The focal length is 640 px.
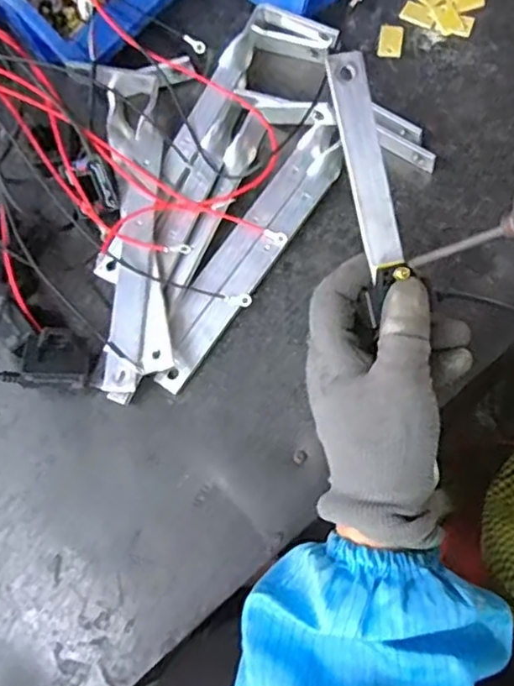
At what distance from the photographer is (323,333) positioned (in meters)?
0.337

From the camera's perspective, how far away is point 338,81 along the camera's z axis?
33.3 cm

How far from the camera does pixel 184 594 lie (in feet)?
1.368

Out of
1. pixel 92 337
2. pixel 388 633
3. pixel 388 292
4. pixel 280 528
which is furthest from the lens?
pixel 92 337

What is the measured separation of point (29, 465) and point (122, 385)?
0.082m

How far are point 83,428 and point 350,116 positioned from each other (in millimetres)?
270

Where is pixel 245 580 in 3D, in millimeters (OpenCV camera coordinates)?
(-4, 145, 409)

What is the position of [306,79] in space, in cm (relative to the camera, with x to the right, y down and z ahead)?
(4.3, -21.9, 52.0)

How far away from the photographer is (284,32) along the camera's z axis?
50.5cm

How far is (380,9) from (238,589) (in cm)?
46.3

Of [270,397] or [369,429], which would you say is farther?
[270,397]

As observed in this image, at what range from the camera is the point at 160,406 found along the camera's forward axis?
1.477 feet

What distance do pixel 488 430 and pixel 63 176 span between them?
0.904 metres

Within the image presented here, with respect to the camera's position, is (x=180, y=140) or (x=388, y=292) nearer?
(x=388, y=292)

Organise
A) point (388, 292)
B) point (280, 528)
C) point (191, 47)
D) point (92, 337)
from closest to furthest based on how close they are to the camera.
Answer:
point (388, 292), point (280, 528), point (92, 337), point (191, 47)

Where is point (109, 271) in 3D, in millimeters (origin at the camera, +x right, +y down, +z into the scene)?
(-104, -53, 486)

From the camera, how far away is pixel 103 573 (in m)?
0.427

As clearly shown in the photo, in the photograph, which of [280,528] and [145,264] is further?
[145,264]

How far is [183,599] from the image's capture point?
16.38 inches

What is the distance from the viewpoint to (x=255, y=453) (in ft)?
1.422

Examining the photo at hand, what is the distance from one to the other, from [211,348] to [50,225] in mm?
157

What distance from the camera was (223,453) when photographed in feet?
1.433

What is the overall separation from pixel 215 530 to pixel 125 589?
0.064m
